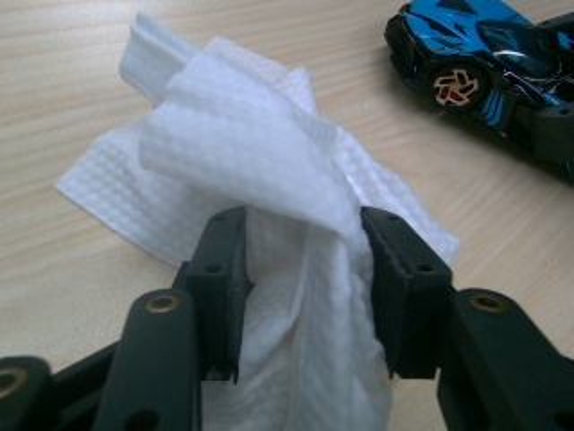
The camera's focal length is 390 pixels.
At what distance from the camera does the surface at (399,101) appear?
a) 52.5 centimeters
b) 18.0 centimeters
c) 30.7 centimeters
d) 89.6 centimeters
b
Which is at less depth: the car seen at (504,54) or the crumpled white wipe seen at (262,153)?
a) the car
b) the crumpled white wipe
b
How much distance lies between the surface at (336,219) and the car seen at (504,54), point to point?
a) 6.8 centimeters
b) 3.4 centimeters
c) 13.6 centimeters
c
Need depth of the surface at (379,36) from the camera.
a) 13.8 centimeters
b) 20.1 centimeters
b
Along the viewing direction, how far away is the surface at (336,219)?
a) 3.8 centimeters
b) 7.3 centimeters
b
